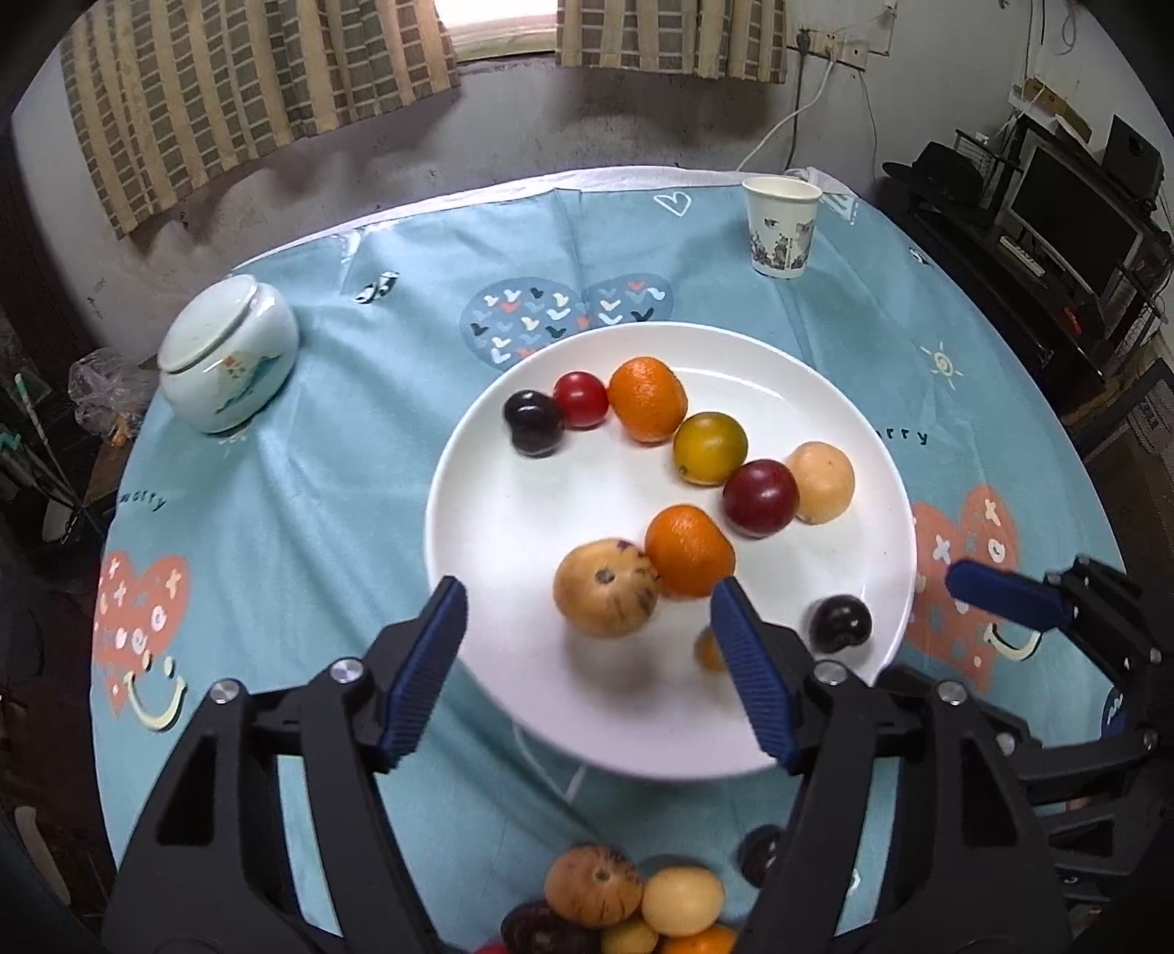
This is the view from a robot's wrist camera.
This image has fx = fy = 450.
Question: The yellow-green fruit @ (711,445) is how far from the camera in cm? No need to be exact. Reply in plain English.
Answer: Looking through the camera, the yellow-green fruit @ (711,445) is about 22 cm away.

Question: With the gripper opened to 9 cm, will the yellow-green fruit @ (711,445) fit between the fingers? Answer yes or no.
Answer: yes

Question: How far off is the white plate @ (633,707) from the yellow-green fruit @ (711,445) in cm? No need to be exact. Reply in plain English.
Answer: From the yellow-green fruit @ (711,445) to the white plate @ (633,707) it is 13 cm.

